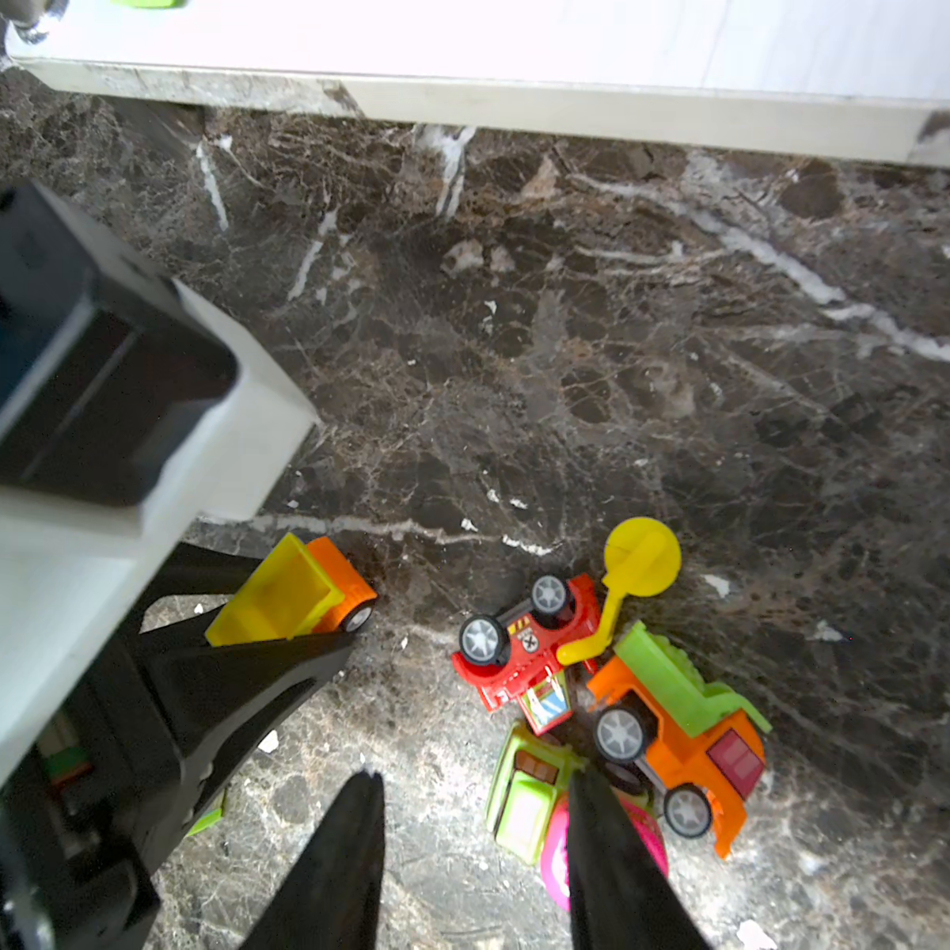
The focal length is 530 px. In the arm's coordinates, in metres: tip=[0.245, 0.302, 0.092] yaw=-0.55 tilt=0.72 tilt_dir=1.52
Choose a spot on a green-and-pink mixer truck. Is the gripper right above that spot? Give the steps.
Green-and-pink mixer truck: at (525, 801)
Spot straight below the gripper: (552, 713)
Gap right in the image ≈ -0.005 m
Gap up in the image ≈ -0.020 m
Image right, in the arm's axes = (cos(yaw), sin(yaw)) = (cos(-0.55), sin(-0.55)) = (0.853, -0.523)
Image up, in the arm's axes = (-sin(yaw), cos(yaw)) = (0.523, 0.853)
Move = gap right * image right + gap up * image up = -0.005 * (0.853, -0.523) + (-0.020) * (0.523, 0.853) = (-0.015, -0.014) m
New position = tip + move = (0.245, 0.302) + (-0.015, -0.014) = (0.230, 0.288) m
Distance to move = sqrt((-0.015)^2 + (-0.014)^2) = 0.021 m
Lined up (within 0.02 m)? 0.021 >= 0.02, so no
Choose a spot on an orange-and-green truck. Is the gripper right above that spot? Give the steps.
Orange-and-green truck: at (678, 723)
Spot straight below the gripper: (552, 713)
Gap right in the image ≈ 0.033 m
Gap up in the image ≈ 0.002 m
Image right, in the arm's axes = (cos(yaw), sin(yaw)) = (cos(-0.55), sin(-0.55)) = (0.853, -0.523)
Image up, in the arm's axes = (-sin(yaw), cos(yaw)) = (0.523, 0.853)
Move = gap right * image right + gap up * image up = 0.033 * (0.853, -0.523) + 0.002 * (0.523, 0.853) = (0.029, -0.016) m
New position = tip + move = (0.245, 0.302) + (0.029, -0.016) = (0.274, 0.286) m
Distance to move = sqrt(0.029^2 + (-0.016)^2) = 0.033 m
Lined up (within 0.02 m)? 0.033 >= 0.02, so no
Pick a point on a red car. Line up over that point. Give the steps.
Red car: at (525, 648)
Spot straight below the gripper: (552, 713)
Gap right in the image ≈ -0.006 m
Gap up in the image ≈ 0.017 m
Image right, in the arm's axes = (cos(yaw), sin(yaw)) = (cos(-0.55), sin(-0.55)) = (0.853, -0.523)
Image up, in the arm's axes = (-sin(yaw), cos(yaw)) = (0.523, 0.853)
Move = gap right * image right + gap up * image up = -0.006 * (0.853, -0.523) + 0.017 * (0.523, 0.853) = (0.004, 0.018) m
New position = tip + move = (0.245, 0.302) + (0.004, 0.018) = (0.249, 0.320) m
Distance to move = sqrt(0.004^2 + 0.018^2) = 0.018 m
Lined up before moving (within 0.02 m)? 0.018 < 0.02, so yes
